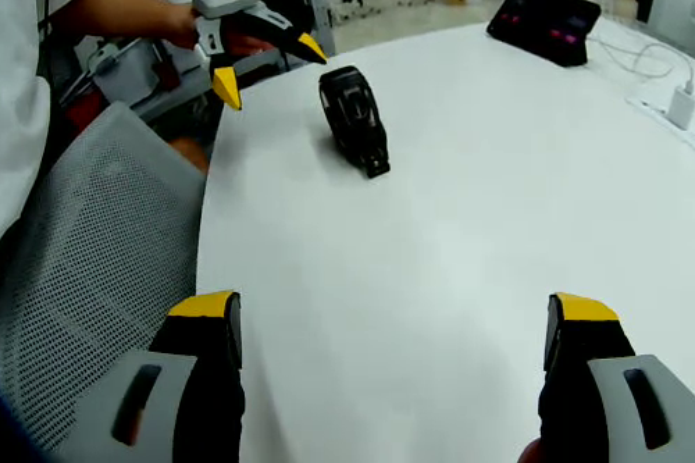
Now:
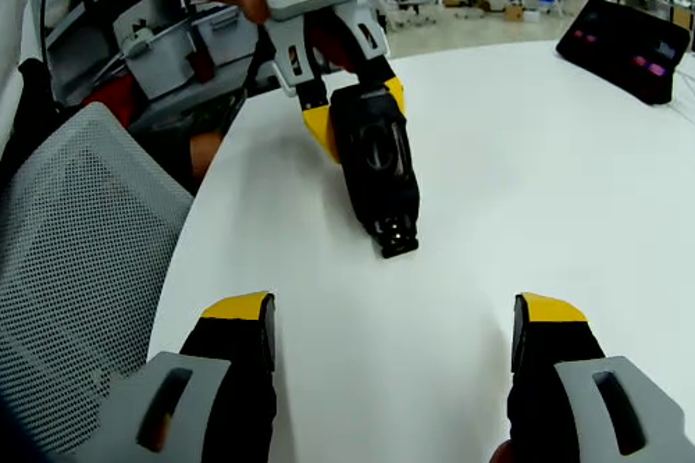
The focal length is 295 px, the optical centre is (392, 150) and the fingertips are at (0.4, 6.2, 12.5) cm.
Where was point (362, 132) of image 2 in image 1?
[346, 95]
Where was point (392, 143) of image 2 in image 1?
[366, 101]
